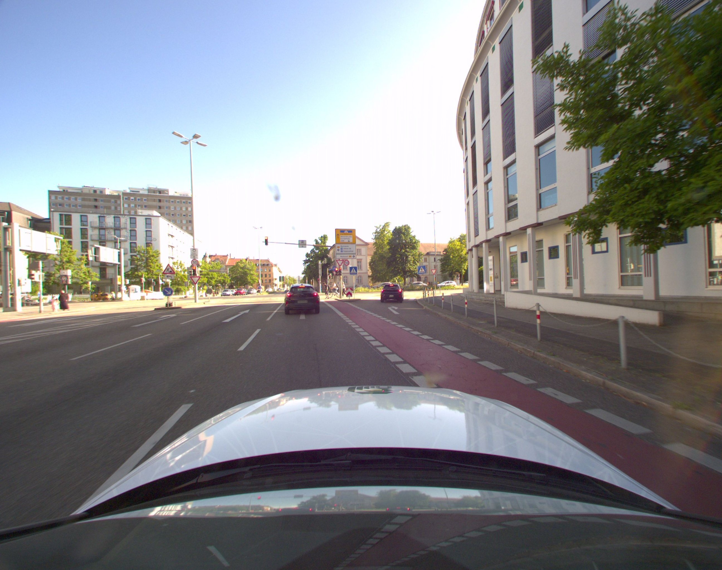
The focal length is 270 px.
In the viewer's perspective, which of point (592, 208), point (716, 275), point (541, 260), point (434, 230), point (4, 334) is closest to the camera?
point (592, 208)

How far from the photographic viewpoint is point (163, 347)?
6602 millimetres

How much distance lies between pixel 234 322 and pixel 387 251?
214 feet

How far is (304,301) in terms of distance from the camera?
13.4 meters

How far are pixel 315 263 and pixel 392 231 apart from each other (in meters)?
21.5

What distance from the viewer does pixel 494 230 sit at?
55.9 ft

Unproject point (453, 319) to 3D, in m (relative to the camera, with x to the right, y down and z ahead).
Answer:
(3.57, 1.43, 11.02)

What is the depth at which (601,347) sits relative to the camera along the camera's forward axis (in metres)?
5.60

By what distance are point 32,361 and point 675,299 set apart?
17159 mm

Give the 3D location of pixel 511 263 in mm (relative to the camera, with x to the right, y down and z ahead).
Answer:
(9657, -1304, 17904)

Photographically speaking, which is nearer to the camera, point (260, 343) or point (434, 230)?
point (260, 343)

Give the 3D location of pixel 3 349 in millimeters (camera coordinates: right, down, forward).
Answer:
(-9116, 1649, 6791)

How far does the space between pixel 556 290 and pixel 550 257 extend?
1770 millimetres

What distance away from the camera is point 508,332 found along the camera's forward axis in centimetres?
769

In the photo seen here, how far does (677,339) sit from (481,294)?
44.0ft

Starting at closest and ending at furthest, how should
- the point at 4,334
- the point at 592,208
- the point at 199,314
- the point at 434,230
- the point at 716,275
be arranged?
the point at 592,208
the point at 716,275
the point at 4,334
the point at 199,314
the point at 434,230

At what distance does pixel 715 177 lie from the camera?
412 cm

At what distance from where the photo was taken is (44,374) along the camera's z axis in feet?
15.5

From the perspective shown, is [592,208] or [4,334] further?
[4,334]

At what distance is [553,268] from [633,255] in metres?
3.45

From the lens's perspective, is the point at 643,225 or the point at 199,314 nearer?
the point at 643,225

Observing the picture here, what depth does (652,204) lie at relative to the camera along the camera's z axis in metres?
5.01

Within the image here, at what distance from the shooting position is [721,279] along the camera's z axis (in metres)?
8.70
